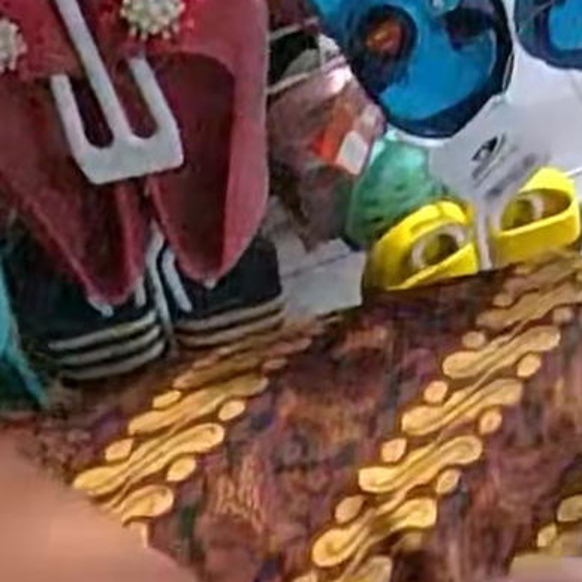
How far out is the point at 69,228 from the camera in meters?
0.53

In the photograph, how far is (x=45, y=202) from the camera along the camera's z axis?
0.52 metres

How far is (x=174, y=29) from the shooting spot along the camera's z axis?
16.73 inches

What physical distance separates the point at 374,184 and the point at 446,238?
77 mm

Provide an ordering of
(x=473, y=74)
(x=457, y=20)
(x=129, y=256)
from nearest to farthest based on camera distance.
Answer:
(x=457, y=20) → (x=473, y=74) → (x=129, y=256)

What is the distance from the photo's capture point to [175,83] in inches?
17.96

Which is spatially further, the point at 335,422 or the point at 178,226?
the point at 178,226

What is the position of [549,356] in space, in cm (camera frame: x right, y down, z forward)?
(11.1, 2.9, 50.4)

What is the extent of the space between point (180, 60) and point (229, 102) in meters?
0.03

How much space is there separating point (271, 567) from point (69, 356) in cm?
33.7

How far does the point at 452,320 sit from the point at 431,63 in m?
0.12

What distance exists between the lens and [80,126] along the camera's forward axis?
0.47 m

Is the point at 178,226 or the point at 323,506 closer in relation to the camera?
the point at 323,506

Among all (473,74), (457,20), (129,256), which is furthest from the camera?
(129,256)

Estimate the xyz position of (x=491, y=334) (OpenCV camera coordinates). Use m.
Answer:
(0.086, 0.019, 0.505)

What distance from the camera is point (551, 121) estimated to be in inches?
47.95

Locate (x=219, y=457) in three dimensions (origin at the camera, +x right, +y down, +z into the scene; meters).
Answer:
(-0.026, 0.062, 0.453)

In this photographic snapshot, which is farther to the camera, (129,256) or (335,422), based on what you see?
(129,256)

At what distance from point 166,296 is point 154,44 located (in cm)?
31.9

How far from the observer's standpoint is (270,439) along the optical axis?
0.46 metres

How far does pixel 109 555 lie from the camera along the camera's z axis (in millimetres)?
374

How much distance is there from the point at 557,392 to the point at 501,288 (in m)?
0.06

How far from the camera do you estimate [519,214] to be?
707 mm
